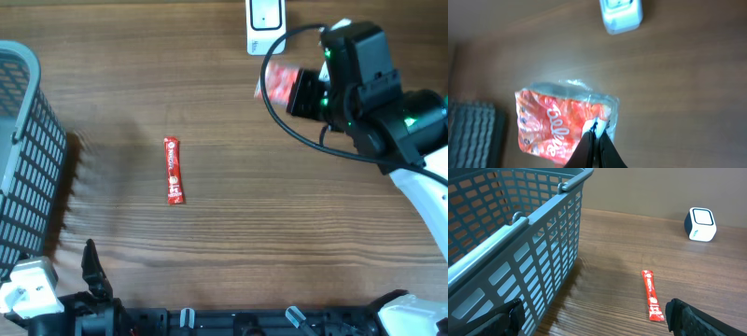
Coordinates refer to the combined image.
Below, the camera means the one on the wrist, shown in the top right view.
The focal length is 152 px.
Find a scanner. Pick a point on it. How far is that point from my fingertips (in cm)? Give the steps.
Where the fingertips would meet: at (595, 139), depth ≈ 9.5 cm
Scanner: at (621, 17), depth ≈ 38.4 cm
Forward = object depth - fingertip depth = 38.4 - 9.5 = 28.9 cm
Right of the fingertips ≈ 6.4 cm
Down from the fingertips ≈ -20.4 cm
Straight-line distance = sqrt(forward^2 + right^2 + down^2) = sqrt(28.9^2 + 6.4^2 + (-20.4)^2) = 35.9 cm
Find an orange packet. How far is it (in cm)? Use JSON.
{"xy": [553, 124], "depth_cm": 10.9}
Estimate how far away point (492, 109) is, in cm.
50.1
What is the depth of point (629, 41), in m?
0.418
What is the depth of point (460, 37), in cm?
72.5
